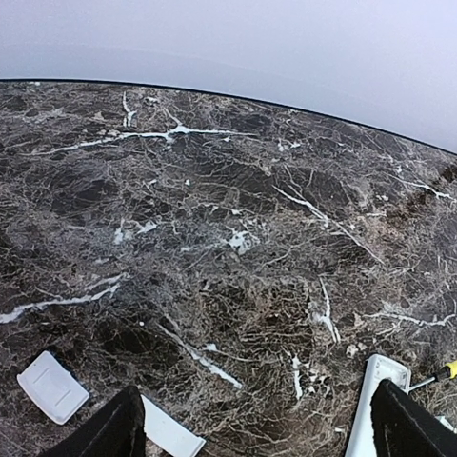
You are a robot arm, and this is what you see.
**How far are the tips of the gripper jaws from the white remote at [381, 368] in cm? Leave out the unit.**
25

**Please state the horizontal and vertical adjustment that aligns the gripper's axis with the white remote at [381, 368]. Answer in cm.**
13 right, then 16 down

